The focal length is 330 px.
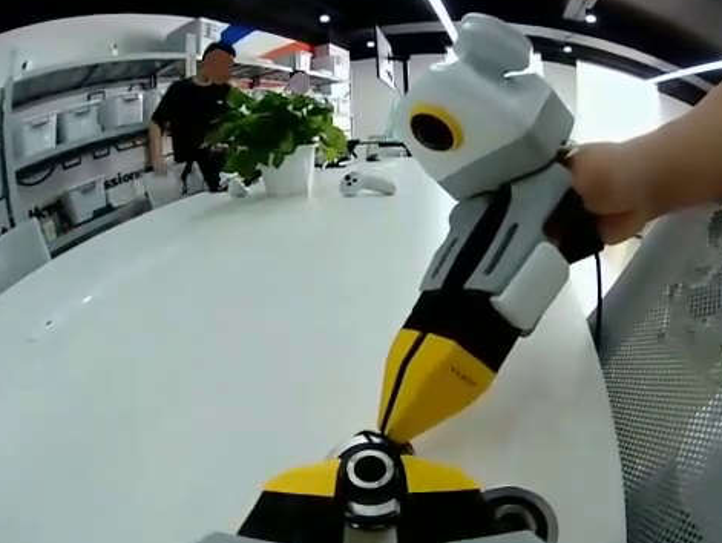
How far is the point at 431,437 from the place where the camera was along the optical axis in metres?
0.148

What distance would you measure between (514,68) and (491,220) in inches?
3.02

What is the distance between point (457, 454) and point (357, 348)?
0.105 metres

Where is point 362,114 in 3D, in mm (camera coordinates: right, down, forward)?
(-9, -2791, 5267)

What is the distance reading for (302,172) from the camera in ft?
2.625

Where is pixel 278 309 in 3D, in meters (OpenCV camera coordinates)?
(-0.074, 0.032, 0.280)

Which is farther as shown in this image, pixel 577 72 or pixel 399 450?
pixel 577 72

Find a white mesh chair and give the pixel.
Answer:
[710, 402]

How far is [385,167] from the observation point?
126.1 cm

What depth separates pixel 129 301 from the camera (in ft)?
1.052

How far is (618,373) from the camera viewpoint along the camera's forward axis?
17.8 centimetres

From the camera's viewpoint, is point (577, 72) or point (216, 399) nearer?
point (216, 399)

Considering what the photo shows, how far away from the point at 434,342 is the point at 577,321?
194mm

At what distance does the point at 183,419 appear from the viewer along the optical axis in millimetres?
163

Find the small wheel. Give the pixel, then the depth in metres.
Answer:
(370,471), 0.118 metres

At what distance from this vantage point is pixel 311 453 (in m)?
0.143

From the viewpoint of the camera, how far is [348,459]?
0.119 meters

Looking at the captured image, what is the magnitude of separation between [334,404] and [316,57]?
16.972ft

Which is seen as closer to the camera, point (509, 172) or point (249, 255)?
point (509, 172)
